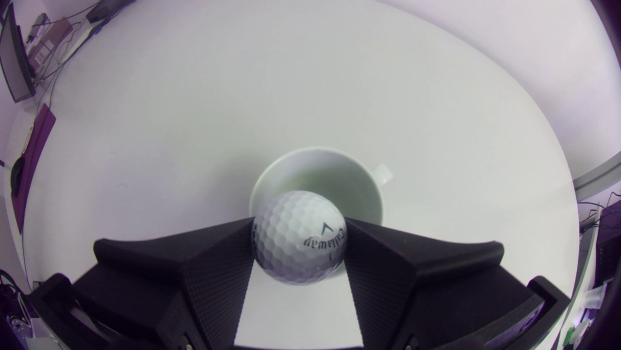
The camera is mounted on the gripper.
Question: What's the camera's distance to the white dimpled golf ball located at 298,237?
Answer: Depth: 10.5 centimetres.

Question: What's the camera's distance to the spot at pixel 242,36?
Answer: Depth: 32.3 centimetres.

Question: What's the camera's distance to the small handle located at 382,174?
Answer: Depth: 15.1 centimetres.

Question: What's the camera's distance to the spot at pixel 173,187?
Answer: Depth: 22.9 centimetres.

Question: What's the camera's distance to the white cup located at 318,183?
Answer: Depth: 16.2 centimetres.

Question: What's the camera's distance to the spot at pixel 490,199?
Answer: Depth: 22.9 centimetres.

